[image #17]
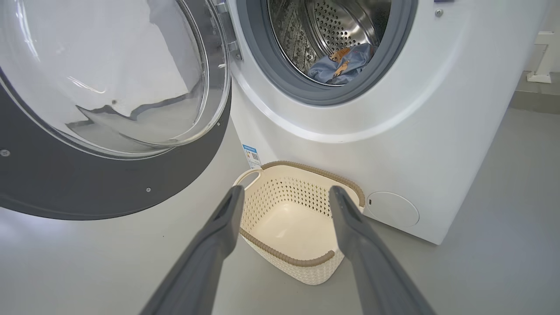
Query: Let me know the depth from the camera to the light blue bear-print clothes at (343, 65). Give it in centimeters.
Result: 45.2 centimetres
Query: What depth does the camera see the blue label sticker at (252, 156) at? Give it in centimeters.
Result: 67.8 centimetres
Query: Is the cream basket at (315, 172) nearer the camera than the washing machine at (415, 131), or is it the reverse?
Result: the washing machine
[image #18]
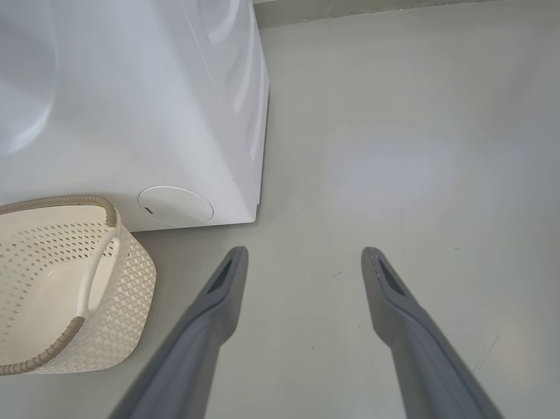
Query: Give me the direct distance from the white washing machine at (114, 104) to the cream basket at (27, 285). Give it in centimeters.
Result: 39.6 centimetres
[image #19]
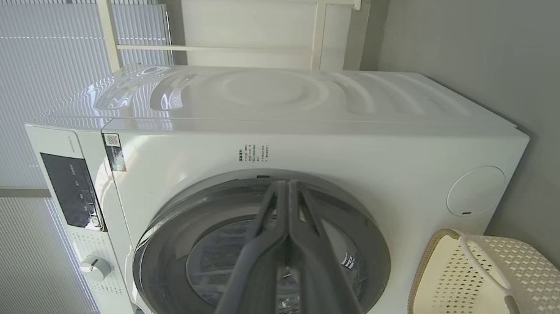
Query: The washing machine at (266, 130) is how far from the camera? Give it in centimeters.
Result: 43.7 centimetres
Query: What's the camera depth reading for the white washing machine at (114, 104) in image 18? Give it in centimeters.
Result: 27.8 centimetres
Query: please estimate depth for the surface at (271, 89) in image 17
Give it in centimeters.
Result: 47.8 centimetres
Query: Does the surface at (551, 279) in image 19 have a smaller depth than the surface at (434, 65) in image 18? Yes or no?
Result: yes
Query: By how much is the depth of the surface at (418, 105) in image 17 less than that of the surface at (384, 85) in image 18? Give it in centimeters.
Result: 32.9 centimetres
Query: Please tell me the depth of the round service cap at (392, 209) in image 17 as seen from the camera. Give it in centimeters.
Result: 43.9 centimetres
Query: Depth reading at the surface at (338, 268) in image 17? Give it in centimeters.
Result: 43.9 centimetres
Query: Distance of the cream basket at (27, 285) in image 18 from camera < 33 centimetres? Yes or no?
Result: no
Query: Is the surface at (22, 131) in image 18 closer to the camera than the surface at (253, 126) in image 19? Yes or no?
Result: yes
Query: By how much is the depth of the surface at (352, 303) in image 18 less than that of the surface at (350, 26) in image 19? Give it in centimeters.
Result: 75.0 centimetres
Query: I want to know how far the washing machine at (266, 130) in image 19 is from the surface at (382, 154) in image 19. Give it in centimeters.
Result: 18.4 centimetres
